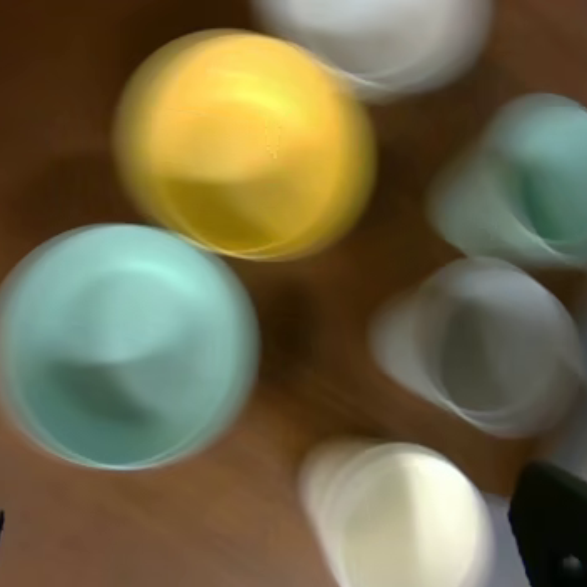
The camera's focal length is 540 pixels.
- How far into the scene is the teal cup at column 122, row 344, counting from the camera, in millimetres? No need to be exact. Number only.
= 310
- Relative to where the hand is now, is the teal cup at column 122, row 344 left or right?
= left
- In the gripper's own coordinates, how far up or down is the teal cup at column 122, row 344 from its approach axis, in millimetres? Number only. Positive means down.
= 86
